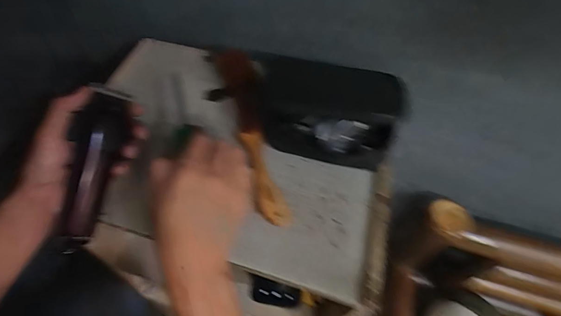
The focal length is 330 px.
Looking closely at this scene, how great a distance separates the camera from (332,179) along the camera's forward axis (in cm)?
41.0

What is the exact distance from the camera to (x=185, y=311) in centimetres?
28.8

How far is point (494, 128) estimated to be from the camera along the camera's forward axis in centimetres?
57.4

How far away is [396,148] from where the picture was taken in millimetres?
632

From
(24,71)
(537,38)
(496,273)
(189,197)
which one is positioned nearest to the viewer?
(189,197)

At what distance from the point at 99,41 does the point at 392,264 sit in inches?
30.85

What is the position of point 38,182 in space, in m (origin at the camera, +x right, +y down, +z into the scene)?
(-0.245, 0.025, 0.319)

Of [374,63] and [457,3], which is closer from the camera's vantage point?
[457,3]

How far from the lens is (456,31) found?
0.457 m

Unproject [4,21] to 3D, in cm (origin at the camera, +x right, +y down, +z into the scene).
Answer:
(-45.0, -22.2, 49.5)

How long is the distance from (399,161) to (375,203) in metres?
0.294

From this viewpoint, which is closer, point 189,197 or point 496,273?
point 189,197

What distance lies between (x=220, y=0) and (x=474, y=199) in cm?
60.7

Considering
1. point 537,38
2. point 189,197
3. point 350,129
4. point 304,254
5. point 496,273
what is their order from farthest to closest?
point 496,273 → point 537,38 → point 350,129 → point 304,254 → point 189,197

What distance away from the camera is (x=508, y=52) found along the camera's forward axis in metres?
0.464

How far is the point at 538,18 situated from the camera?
0.423m

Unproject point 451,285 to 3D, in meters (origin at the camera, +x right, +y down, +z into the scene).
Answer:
(0.411, 0.306, 0.866)

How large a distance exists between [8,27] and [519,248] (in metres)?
0.991

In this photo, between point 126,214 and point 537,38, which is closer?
point 126,214

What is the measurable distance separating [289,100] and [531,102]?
373mm

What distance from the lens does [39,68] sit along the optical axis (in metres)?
0.581

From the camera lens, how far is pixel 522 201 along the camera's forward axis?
671 millimetres

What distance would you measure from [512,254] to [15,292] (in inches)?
37.05
